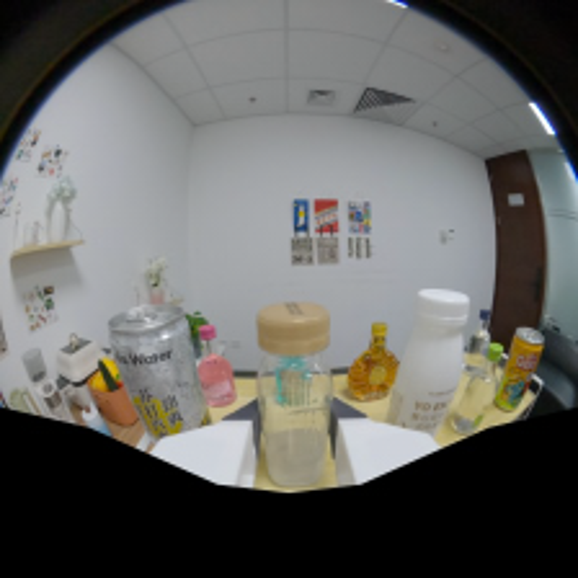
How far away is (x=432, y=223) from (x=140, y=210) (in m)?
2.48

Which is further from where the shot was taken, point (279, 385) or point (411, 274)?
point (411, 274)

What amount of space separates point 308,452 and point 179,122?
7.351 feet

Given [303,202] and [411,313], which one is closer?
[303,202]

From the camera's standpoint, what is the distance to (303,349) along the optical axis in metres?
0.10

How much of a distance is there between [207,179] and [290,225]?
2.918 ft

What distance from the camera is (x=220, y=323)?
203.9 centimetres

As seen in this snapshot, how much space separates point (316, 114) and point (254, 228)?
1.31 meters

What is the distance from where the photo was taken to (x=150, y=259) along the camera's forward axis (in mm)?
1182

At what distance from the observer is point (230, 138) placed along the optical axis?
171.1 centimetres

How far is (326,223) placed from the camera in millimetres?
1868

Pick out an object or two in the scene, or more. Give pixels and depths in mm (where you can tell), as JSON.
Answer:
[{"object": "light wooden desk", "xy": [365, 408]}, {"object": "white screw cap", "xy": [442, 305], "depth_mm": 112}, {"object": "small white wall shelf", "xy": [50, 246]}, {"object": "pink cap", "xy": [210, 331], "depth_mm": 230}, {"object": "orange cup-shaped holder", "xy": [114, 403], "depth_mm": 443}, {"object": "yellow-and-orange drink can", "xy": [519, 367]}]

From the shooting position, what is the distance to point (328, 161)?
1.76m

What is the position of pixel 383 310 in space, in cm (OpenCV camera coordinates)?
(89.6, 19.4, 201.7)

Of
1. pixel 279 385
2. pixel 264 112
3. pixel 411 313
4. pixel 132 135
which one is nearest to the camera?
pixel 279 385

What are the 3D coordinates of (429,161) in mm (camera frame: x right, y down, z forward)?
(1483, -1368, 1724)

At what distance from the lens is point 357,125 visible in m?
1.68

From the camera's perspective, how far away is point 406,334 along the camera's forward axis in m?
2.07
